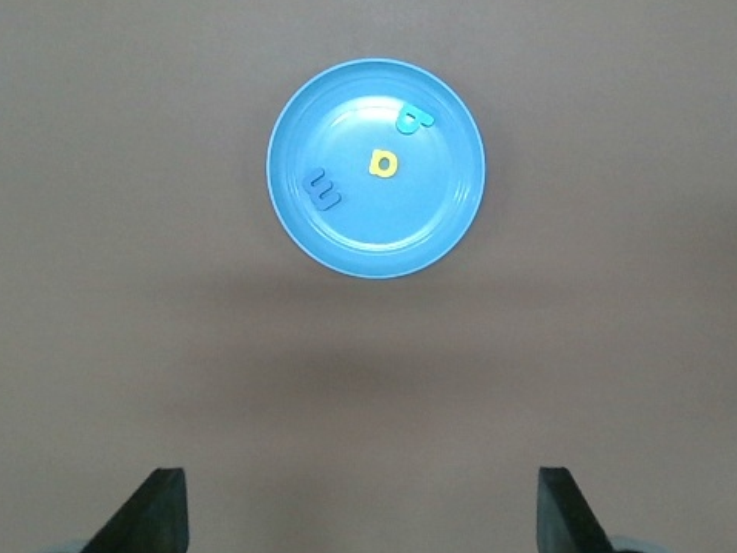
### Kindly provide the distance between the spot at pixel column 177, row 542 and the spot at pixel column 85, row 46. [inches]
20.4

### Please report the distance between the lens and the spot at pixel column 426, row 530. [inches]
25.3

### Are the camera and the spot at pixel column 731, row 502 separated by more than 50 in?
No.

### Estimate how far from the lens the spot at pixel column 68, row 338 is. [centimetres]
60.0

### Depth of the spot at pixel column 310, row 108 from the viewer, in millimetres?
533

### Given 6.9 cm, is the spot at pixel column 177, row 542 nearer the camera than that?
No.

